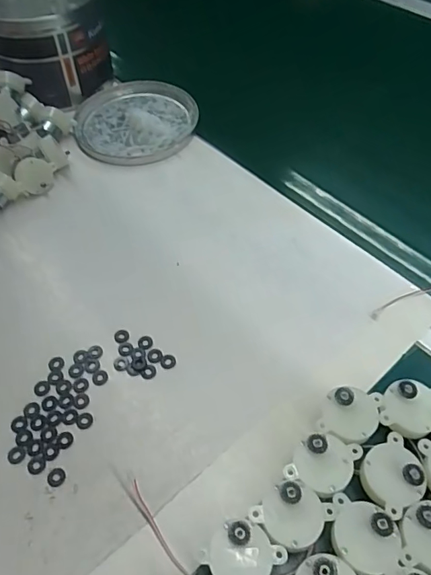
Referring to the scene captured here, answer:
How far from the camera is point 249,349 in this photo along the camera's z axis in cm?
33.6

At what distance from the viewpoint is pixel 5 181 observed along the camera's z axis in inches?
15.79

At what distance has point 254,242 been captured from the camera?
15.34 inches

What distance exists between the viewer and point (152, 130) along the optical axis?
18.68 inches

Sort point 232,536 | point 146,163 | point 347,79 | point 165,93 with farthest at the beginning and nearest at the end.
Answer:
point 347,79, point 165,93, point 146,163, point 232,536

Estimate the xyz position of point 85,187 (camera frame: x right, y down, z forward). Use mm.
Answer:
(-126, -97, 442)

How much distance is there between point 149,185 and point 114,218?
0.152ft

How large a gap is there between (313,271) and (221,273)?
0.238 feet

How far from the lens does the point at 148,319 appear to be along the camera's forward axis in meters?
0.35

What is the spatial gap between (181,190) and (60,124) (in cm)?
14.9

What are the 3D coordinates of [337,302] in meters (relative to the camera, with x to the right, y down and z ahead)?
(0.092, 0.011, 0.361)

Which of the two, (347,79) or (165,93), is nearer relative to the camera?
(165,93)

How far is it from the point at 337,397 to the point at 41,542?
7.37 inches

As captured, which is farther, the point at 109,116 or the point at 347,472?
the point at 109,116

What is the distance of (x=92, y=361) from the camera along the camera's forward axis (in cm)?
33.1

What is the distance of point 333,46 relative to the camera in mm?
946

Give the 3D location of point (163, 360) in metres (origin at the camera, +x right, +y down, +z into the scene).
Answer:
(-0.037, 0.050, 0.332)

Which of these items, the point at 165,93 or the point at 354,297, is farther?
the point at 165,93

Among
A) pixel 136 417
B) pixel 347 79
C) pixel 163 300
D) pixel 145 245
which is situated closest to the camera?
pixel 136 417

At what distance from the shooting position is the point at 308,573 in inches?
9.50

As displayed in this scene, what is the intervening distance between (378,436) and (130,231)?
0.828ft

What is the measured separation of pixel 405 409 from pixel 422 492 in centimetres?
4.5

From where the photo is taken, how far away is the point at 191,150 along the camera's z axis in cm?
46.5
